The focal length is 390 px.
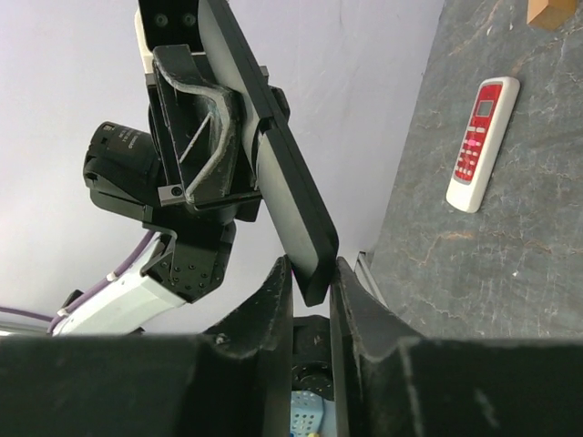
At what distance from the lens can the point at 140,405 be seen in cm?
3.1

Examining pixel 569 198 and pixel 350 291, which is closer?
pixel 350 291

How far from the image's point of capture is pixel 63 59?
67.7 cm

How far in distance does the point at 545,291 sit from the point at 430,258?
0.653ft

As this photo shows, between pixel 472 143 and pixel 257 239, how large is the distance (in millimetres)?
471

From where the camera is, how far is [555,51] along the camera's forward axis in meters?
0.312

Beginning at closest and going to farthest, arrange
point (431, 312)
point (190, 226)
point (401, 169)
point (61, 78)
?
1. point (190, 226)
2. point (431, 312)
3. point (401, 169)
4. point (61, 78)

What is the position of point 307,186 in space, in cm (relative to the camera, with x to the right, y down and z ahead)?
(0.6, -1.1, 13.6)

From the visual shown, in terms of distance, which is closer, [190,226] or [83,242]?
[190,226]

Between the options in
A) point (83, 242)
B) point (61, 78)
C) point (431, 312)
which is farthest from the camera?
point (83, 242)

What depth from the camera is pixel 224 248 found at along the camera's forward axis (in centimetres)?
35.9

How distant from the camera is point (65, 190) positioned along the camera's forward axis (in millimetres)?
740

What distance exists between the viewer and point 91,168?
30.3cm

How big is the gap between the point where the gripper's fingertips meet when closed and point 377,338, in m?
0.076

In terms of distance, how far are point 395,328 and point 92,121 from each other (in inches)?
29.49

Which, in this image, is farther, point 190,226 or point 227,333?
point 190,226

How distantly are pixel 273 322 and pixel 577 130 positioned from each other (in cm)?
29.4

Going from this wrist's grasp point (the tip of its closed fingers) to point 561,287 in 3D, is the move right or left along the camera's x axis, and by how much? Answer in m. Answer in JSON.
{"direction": "right", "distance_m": 0.179}

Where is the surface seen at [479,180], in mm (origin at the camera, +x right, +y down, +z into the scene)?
(183, -37, 370)

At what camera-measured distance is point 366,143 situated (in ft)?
2.373

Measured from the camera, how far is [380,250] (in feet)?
2.190

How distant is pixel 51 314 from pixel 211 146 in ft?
2.546

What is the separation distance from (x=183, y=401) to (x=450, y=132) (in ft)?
1.669

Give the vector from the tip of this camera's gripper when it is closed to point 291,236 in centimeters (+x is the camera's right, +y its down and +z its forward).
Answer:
(-0.9, -1.1, -0.6)

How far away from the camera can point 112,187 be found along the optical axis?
0.311m

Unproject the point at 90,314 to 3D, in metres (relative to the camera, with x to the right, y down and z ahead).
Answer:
(-0.205, 0.099, 0.416)

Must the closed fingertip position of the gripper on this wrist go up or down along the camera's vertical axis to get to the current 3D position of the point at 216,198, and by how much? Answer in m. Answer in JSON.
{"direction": "up", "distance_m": 0.028}
